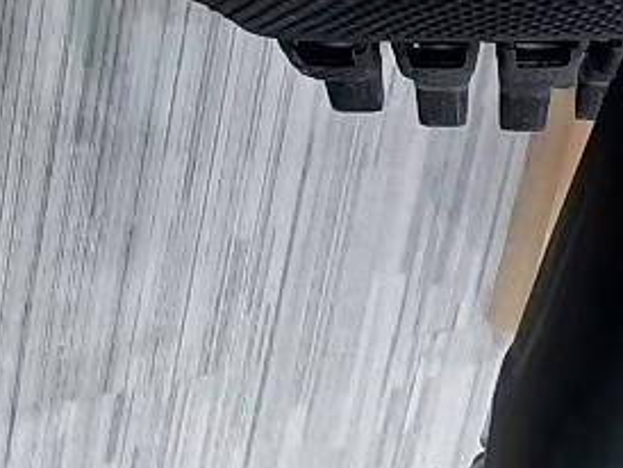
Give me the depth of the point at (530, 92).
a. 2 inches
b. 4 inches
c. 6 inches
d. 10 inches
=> c
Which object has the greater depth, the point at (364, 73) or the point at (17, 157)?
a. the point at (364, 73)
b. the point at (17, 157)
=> b
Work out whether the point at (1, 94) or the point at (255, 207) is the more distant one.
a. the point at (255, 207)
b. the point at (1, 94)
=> a
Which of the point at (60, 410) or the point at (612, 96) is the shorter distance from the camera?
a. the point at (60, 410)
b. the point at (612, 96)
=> b
